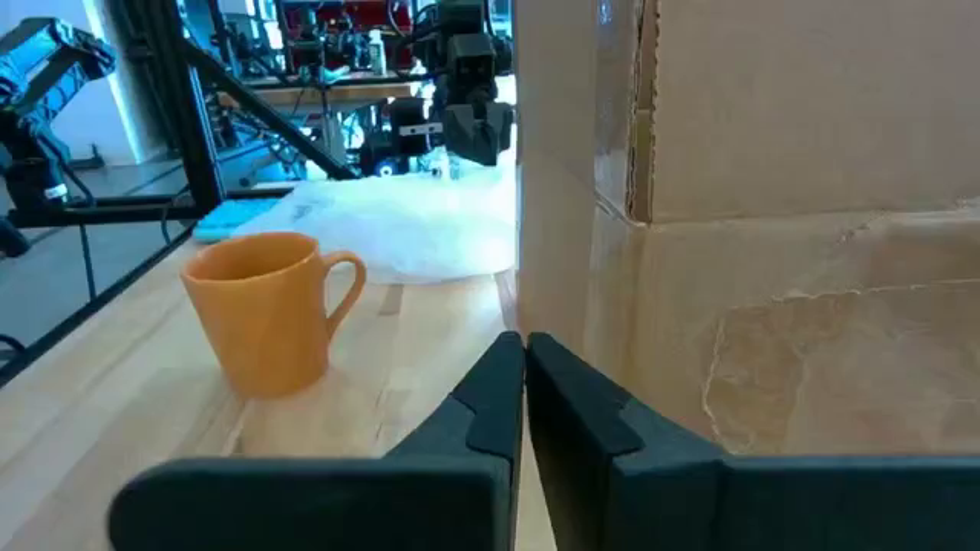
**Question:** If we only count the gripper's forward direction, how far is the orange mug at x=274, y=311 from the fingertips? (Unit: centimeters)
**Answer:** Approximately 19.1 centimeters

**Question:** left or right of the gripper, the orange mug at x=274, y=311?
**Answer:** Left

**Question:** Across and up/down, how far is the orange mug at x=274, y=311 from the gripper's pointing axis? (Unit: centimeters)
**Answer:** Left: 14.6 centimeters / down: 7.5 centimeters

